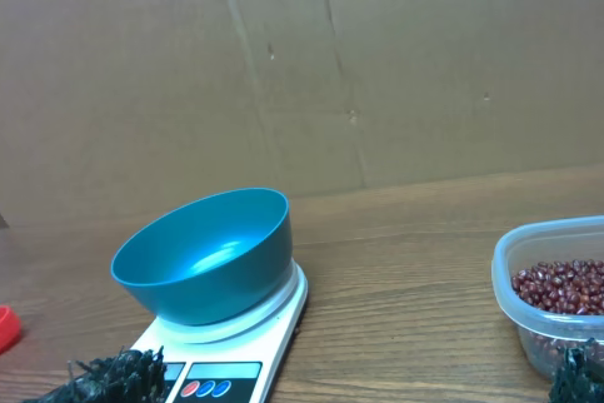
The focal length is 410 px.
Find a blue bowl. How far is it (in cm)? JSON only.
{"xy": [193, 254], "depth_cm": 44.1}
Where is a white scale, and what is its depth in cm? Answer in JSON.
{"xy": [223, 357], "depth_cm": 33.9}
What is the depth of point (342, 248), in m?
0.498
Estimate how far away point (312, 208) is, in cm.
62.4
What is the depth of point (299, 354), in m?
0.356
